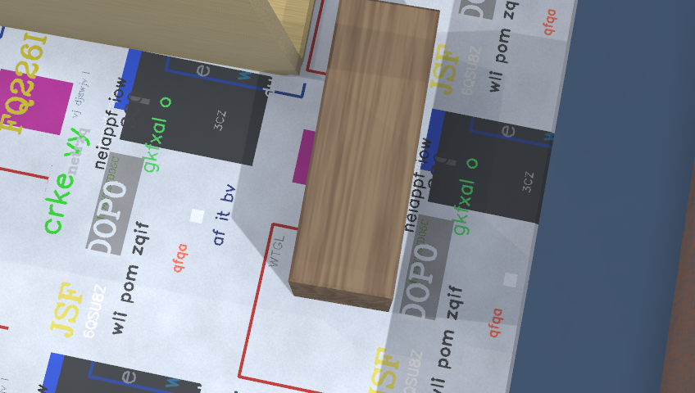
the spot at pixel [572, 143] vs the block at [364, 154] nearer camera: the block at [364, 154]
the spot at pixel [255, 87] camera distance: 57.9 centimetres
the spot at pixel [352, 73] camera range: 52.0 centimetres
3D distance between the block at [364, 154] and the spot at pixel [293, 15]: 10.0 centimetres
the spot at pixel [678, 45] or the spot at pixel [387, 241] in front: the spot at pixel [387, 241]
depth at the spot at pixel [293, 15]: 57.4 centimetres
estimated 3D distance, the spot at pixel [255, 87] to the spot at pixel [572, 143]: 77.3 centimetres
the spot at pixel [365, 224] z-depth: 50.6 centimetres
